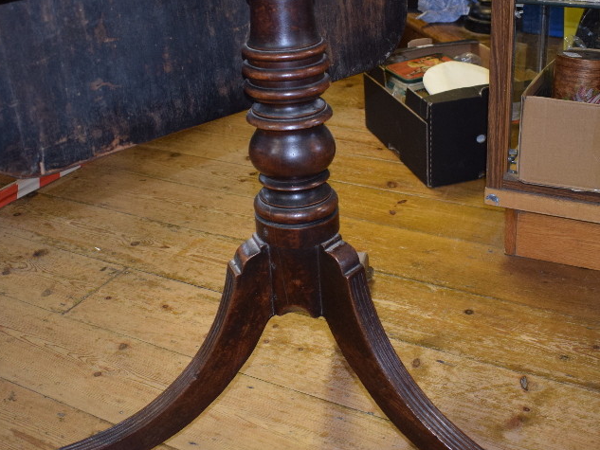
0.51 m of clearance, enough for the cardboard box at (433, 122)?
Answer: yes
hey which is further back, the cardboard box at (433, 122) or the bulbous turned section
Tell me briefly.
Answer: the cardboard box
